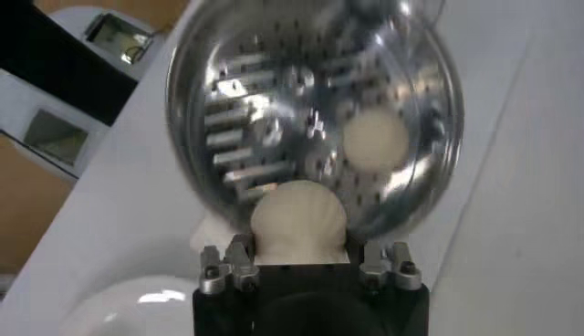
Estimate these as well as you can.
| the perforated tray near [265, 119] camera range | 14.2 in |
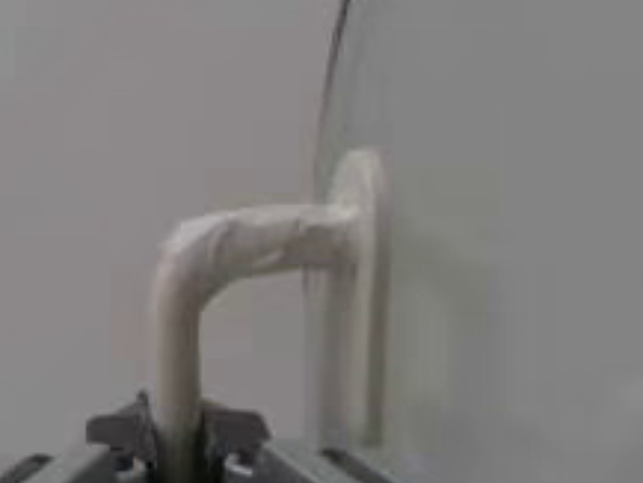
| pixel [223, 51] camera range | 21.0 in |
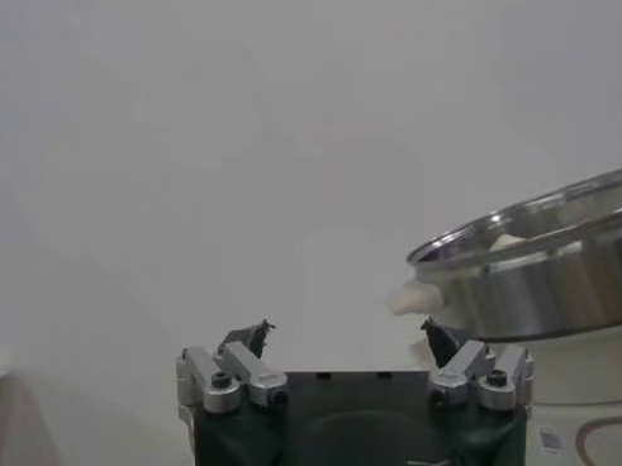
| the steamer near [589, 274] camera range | 10.4 in |
